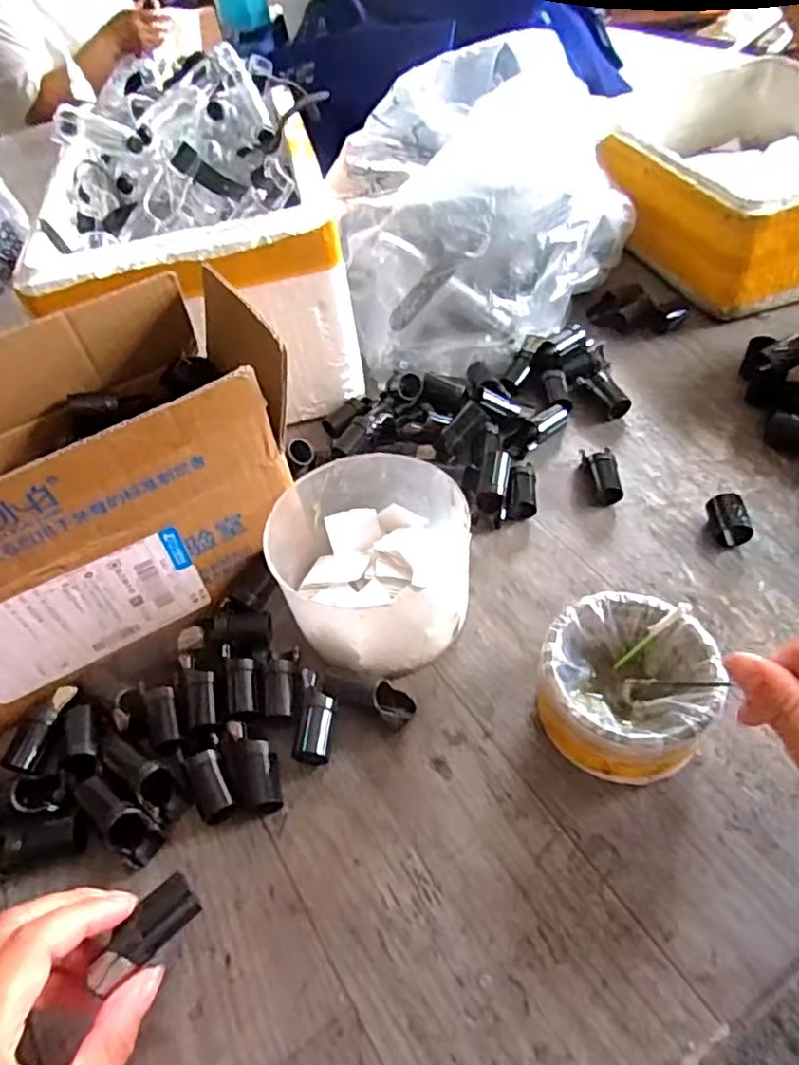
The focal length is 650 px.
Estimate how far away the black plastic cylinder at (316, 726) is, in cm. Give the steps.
Opposite edges: (321, 689), (309, 766)
Actual size ≈ 4.3 cm
Size in pixels = √((321 - 309)² + (766 - 689)²) = 78 px
Depth = focal length · actual size / size in pixels = 650 · 4.3 / 78 = 35.8 cm
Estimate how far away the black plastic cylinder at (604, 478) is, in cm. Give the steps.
Opposite edges: (594, 451), (607, 507)
Actual size ≈ 4.0 cm
Size in pixels = √((607 - 594)² + (507 - 451)²) = 57 px
Depth = focal length · actual size / size in pixels = 650 · 4.0 / 57 = 45.6 cm
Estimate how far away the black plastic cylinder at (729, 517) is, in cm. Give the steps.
Opposite edges: (718, 494), (737, 547)
Actual size ≈ 3.7 cm
Size in pixels = √((737 - 718)² + (547 - 494)²) = 56 px
Depth = focal length · actual size / size in pixels = 650 · 3.7 / 56 = 42.9 cm
